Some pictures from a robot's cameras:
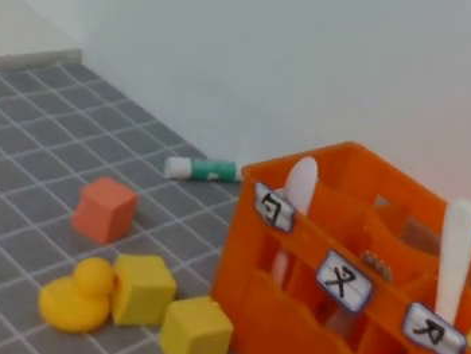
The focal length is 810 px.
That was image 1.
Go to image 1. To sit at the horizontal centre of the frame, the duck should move right.
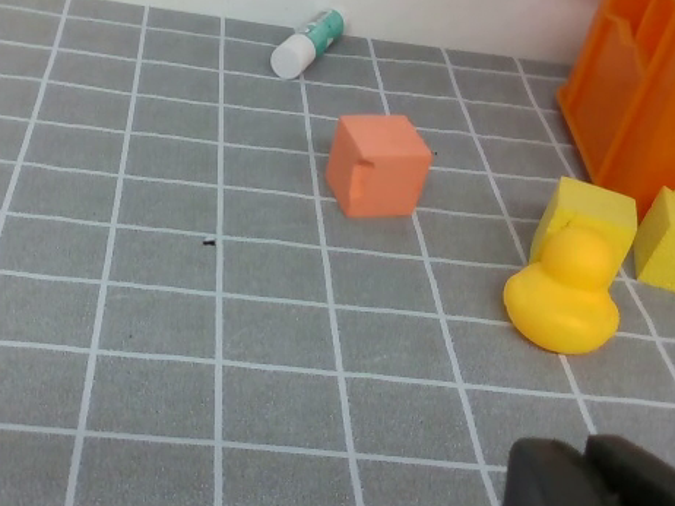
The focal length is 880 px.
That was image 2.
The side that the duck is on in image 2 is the right.
